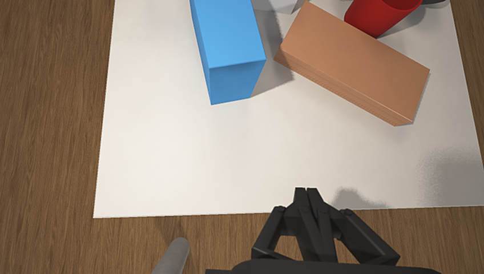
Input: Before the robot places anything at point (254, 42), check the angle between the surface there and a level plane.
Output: ~0°
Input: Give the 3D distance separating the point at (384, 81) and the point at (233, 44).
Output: ~25.9 centimeters
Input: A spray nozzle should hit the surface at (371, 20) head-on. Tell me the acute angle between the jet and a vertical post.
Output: ~87°
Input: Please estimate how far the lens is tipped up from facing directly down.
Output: ~12°
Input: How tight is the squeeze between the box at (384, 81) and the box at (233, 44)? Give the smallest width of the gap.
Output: ~5.4 centimeters
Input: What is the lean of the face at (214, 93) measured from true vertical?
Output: ~0°
